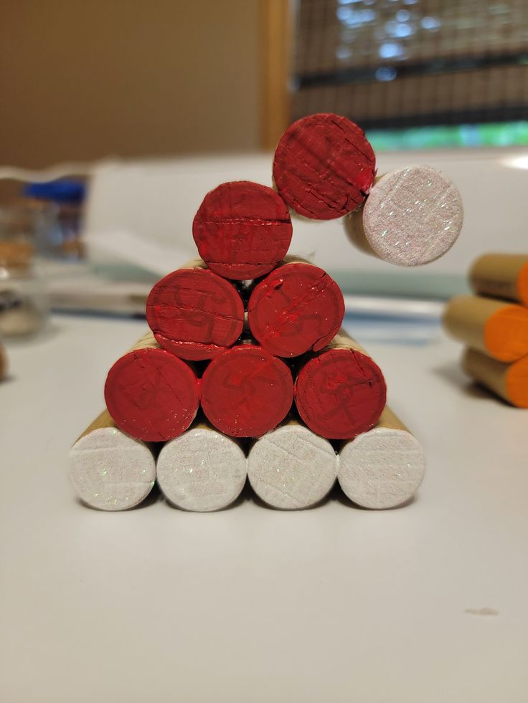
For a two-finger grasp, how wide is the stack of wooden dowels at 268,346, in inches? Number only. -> 4.0
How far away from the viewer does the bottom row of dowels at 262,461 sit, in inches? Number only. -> 8.7
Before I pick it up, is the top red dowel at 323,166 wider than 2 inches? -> Nope
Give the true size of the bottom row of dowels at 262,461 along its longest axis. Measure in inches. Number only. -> 3.6
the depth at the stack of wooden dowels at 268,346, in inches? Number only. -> 8.5
